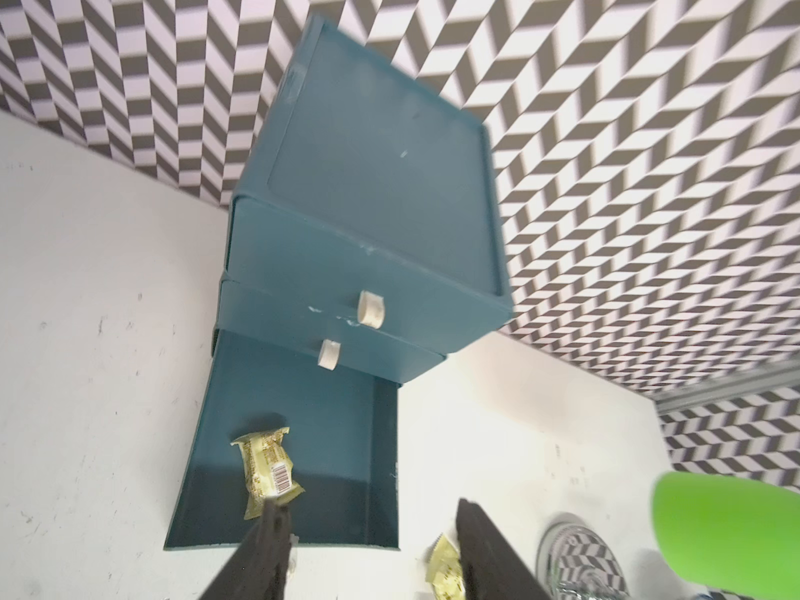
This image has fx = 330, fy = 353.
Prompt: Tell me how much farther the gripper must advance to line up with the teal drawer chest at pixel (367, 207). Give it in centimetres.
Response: 14.7 cm

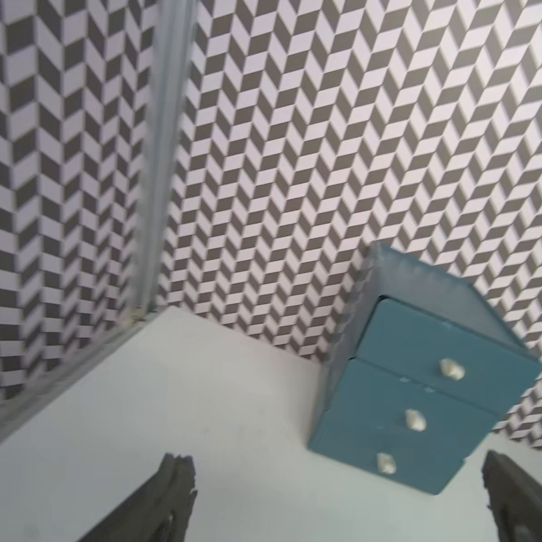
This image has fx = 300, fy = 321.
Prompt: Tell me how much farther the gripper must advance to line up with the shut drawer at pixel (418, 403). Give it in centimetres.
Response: 18.7 cm

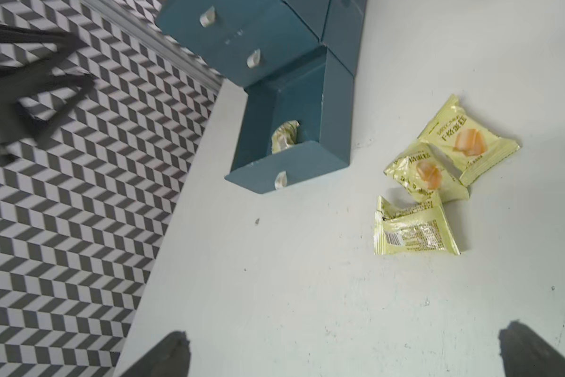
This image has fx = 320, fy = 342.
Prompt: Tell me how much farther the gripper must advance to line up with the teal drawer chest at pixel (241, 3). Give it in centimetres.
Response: 36.8 cm

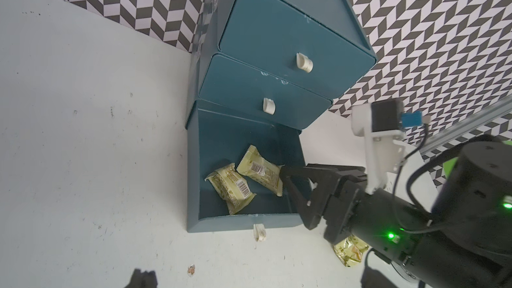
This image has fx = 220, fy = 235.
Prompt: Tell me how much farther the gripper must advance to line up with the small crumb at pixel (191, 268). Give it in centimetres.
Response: 12.4 cm

